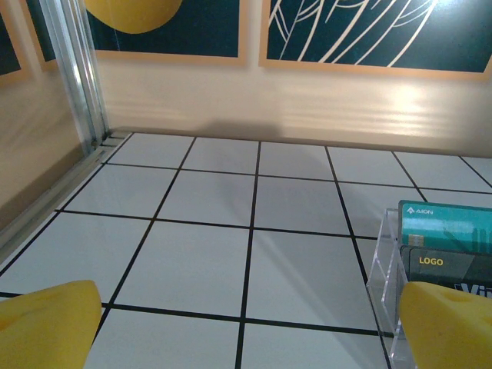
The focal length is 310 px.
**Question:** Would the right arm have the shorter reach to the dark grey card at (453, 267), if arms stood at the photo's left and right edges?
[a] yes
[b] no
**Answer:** a

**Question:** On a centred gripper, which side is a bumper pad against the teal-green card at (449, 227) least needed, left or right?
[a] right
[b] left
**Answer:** b

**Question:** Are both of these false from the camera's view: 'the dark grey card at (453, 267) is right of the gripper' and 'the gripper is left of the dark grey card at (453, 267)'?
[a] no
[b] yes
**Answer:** a

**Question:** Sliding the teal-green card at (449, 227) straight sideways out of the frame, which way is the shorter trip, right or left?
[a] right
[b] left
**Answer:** a

